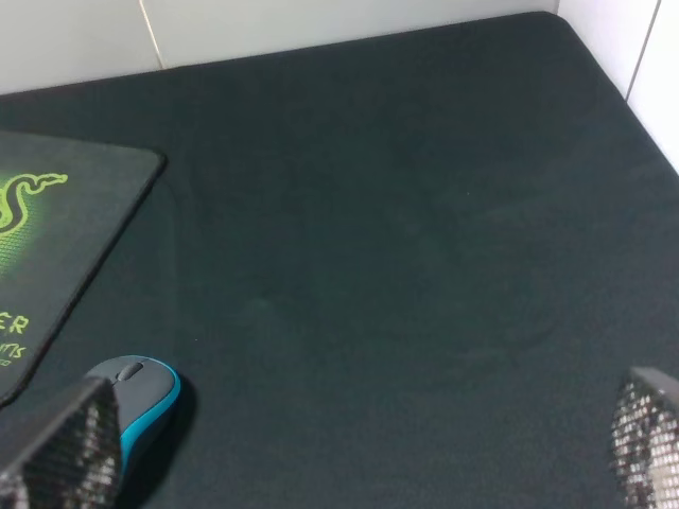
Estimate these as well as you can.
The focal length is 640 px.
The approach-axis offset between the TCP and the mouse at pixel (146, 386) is 22.3cm.
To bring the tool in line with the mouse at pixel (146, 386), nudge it left.
